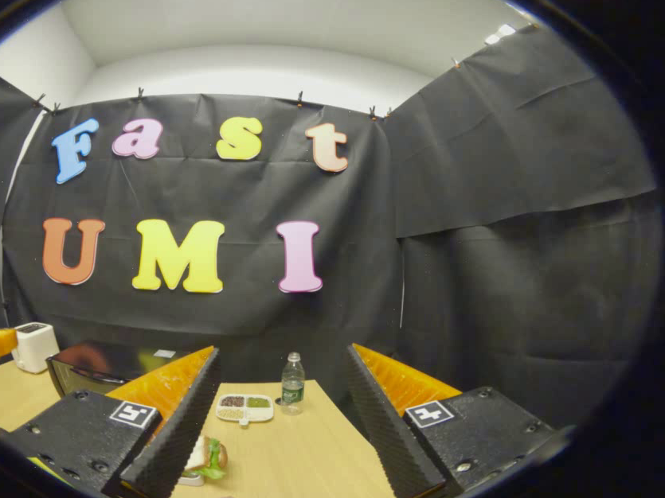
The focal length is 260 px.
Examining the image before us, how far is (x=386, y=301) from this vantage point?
112.2 cm

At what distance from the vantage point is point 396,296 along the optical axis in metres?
1.140

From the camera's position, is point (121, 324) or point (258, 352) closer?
point (121, 324)

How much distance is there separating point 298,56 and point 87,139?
4.759 ft

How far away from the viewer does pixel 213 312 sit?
0.859 m

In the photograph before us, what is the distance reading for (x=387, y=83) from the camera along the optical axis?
1.465 m

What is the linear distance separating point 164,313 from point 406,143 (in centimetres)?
134.1

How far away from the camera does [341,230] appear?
1.111 m

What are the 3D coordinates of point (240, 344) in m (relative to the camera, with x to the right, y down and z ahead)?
(-0.336, 0.425, 0.883)

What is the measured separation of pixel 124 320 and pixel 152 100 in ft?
3.782

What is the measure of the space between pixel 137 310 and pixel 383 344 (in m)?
1.050

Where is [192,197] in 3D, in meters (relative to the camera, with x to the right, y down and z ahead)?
(-0.552, -0.240, 0.901)

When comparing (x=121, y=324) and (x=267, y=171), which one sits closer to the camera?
(x=121, y=324)

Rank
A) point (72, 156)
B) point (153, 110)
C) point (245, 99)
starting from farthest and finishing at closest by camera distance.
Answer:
point (245, 99)
point (153, 110)
point (72, 156)

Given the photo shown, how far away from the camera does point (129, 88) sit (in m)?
0.750

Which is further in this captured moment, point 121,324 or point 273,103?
point 273,103

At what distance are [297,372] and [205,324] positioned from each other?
0.447 meters

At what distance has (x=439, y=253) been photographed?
938 millimetres

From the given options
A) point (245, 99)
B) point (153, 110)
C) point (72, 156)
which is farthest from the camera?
point (245, 99)

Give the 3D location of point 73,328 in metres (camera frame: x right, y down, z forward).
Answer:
(-0.923, 0.352, 0.533)

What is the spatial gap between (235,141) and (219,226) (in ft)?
1.518

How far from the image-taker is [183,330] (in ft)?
2.573

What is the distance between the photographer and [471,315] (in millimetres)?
756
